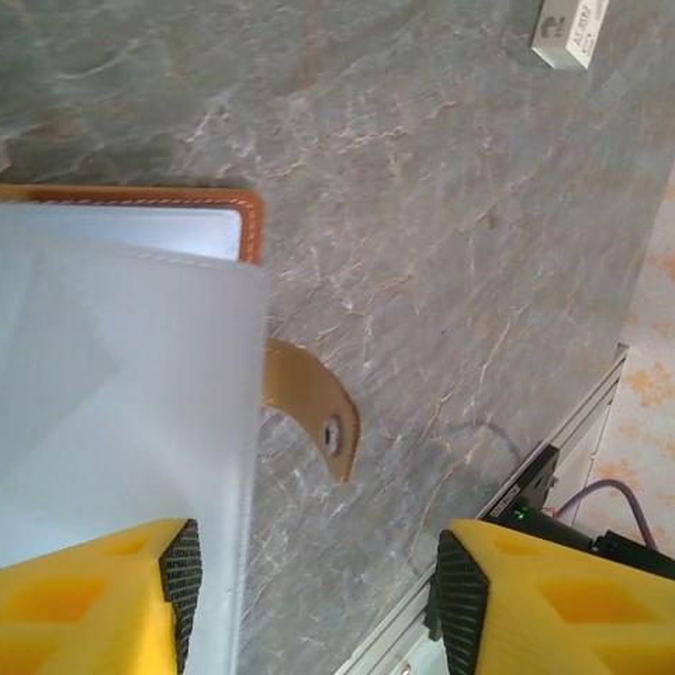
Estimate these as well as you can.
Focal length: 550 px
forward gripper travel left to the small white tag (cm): 17.9
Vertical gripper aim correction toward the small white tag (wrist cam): up
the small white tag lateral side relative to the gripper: right
